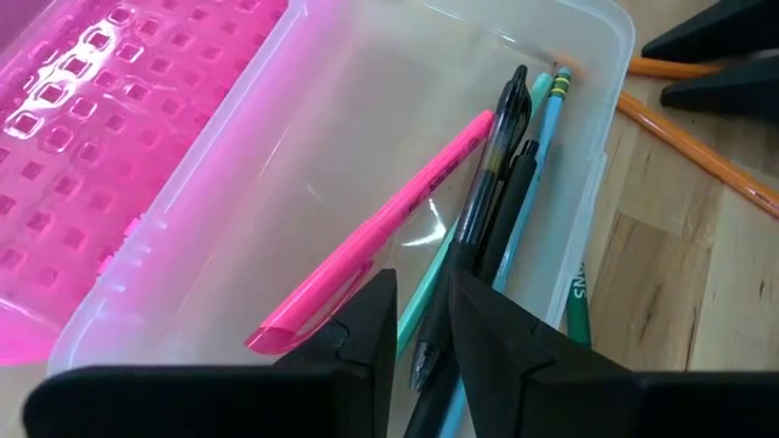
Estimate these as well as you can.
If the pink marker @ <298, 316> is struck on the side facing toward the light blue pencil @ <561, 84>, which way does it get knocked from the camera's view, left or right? left
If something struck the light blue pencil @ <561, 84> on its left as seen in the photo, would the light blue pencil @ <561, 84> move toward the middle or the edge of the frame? the edge
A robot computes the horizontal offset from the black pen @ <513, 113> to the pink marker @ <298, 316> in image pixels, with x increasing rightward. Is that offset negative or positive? negative
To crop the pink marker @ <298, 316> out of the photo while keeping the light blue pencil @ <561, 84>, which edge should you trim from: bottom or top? bottom
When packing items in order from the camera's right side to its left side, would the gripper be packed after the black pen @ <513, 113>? yes
